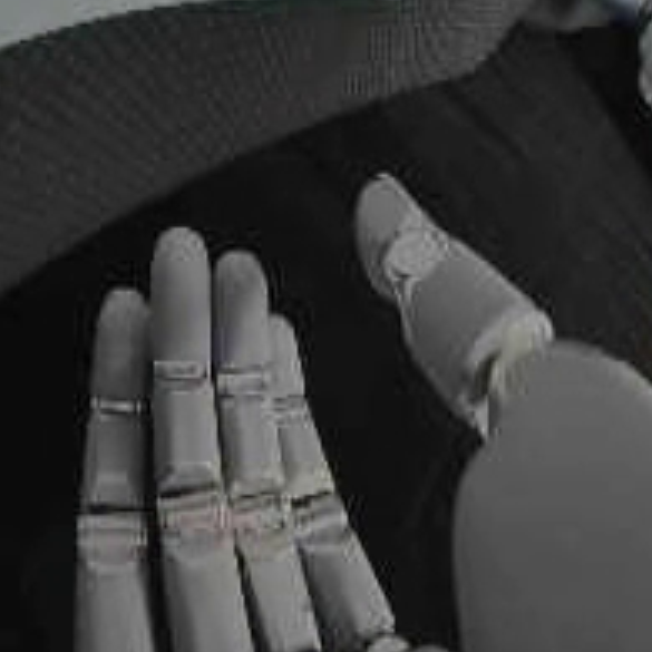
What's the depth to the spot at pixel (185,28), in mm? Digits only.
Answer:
225
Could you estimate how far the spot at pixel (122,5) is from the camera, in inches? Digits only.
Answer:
6.9
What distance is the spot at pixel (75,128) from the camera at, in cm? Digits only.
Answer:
21.0
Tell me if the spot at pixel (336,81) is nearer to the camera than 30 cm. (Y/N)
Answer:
N
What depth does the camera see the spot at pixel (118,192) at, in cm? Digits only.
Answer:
27.3
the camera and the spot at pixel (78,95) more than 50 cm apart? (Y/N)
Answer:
N
